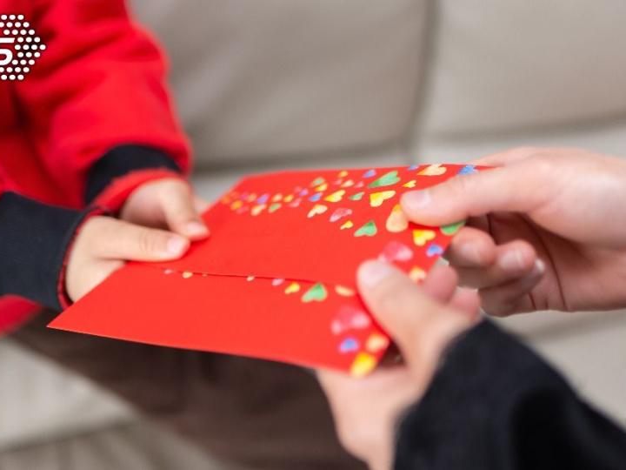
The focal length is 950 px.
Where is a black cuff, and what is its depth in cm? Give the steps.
Position in the image: (24, 249)
Endpoints: (6, 294), (43, 203)
Span in the image = √((43 - 6)² + (294 - 203)²) = 98 px
Actual span ≈ 4.7 cm
Depth = focal length · actual span / span in the image = 950 · 4.7 / 98 = 45.6 cm
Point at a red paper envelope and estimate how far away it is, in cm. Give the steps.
Position in the image: (276, 269)
Endpoints: (50, 325), (471, 171)
Span in the image = √((471 - 50)² + (325 - 171)²) = 448 px
Actual span ≈ 17.7 cm
Depth = focal length · actual span / span in the image = 950 · 17.7 / 448 = 37.5 cm
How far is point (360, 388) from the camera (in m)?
0.344
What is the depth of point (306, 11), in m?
0.573
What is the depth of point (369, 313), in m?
0.336
